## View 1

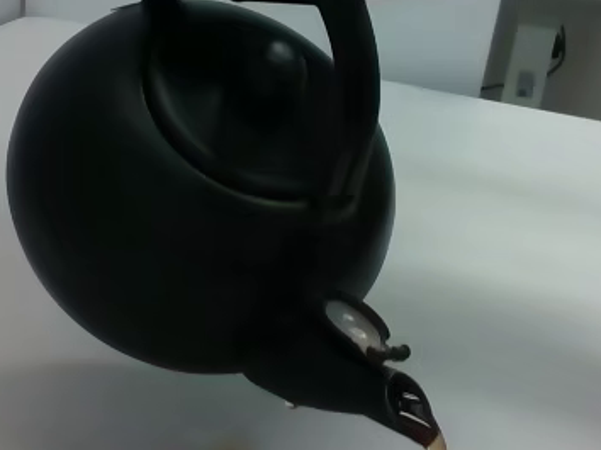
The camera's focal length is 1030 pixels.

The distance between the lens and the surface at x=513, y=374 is 44.8 cm.
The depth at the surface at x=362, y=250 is 32.6 cm.
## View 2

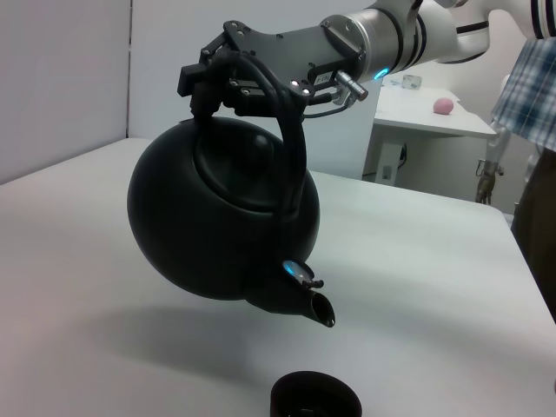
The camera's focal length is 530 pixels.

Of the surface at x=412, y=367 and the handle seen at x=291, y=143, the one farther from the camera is the surface at x=412, y=367.
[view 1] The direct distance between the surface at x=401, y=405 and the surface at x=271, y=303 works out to 4.8 cm.
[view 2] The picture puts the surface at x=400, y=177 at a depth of 245.9 cm.
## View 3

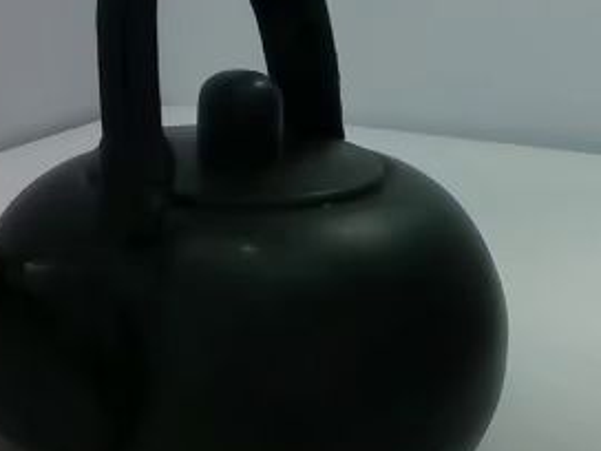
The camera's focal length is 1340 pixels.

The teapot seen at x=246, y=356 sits 27.7 cm from the camera.
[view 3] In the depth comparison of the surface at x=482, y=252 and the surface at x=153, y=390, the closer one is the surface at x=153, y=390.
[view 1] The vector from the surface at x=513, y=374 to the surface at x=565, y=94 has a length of 209.6 cm.
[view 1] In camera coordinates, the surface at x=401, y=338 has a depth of 46.3 cm.
